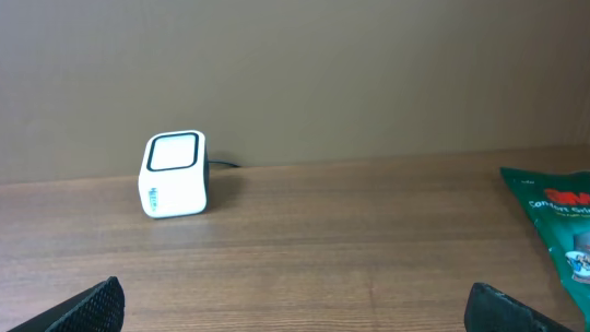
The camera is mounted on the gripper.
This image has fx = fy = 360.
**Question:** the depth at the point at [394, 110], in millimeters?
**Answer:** 607 millimeters from the camera.

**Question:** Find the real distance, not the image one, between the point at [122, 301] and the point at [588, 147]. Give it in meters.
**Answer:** That's roughly 0.772 meters.

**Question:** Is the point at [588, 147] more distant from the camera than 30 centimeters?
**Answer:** Yes.

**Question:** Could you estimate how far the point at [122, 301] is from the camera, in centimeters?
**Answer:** The point at [122, 301] sits about 9.6 centimeters away.

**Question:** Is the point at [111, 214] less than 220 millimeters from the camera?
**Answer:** No.

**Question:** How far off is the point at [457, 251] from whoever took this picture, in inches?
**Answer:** 15.6 inches from the camera.

